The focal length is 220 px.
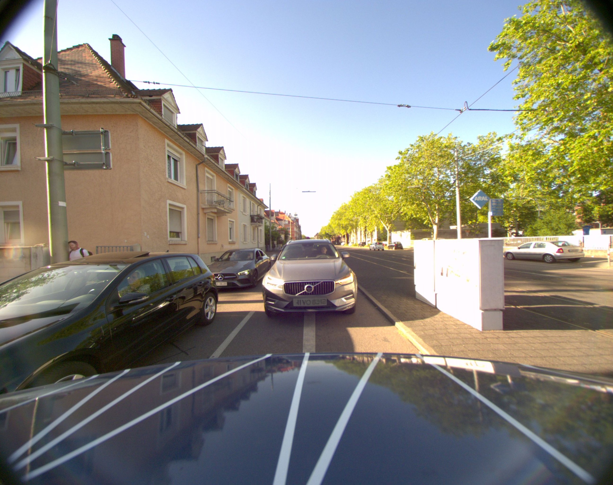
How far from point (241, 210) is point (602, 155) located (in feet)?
81.7

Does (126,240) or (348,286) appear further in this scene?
(126,240)

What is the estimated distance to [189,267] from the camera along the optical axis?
4.15 m

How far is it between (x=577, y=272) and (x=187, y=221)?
65.7 feet

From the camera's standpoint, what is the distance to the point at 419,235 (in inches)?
1717

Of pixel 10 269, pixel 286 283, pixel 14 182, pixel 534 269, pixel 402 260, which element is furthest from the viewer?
pixel 402 260

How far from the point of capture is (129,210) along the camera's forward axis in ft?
30.2

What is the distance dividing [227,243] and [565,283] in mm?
19710

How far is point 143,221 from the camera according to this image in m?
9.46

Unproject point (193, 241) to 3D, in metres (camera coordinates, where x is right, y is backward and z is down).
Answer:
(-7.15, -13.46, -0.20)

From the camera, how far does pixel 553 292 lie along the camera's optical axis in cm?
600

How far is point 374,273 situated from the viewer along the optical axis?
10.2m

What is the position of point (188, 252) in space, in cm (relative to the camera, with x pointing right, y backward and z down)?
(-714, -1284, 46)

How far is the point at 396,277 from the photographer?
885 centimetres

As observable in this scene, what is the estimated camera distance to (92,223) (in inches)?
364

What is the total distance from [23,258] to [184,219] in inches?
278

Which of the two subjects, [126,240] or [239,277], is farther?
[126,240]

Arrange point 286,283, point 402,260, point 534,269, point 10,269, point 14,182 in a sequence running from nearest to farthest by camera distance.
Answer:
point 286,283 → point 10,269 → point 14,182 → point 534,269 → point 402,260

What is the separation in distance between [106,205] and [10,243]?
4.86m

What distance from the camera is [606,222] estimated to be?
42536 millimetres

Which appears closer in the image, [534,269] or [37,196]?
[37,196]

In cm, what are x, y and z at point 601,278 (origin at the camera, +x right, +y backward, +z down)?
(1098, -805, 126)

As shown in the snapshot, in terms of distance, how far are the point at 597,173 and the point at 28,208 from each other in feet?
99.4
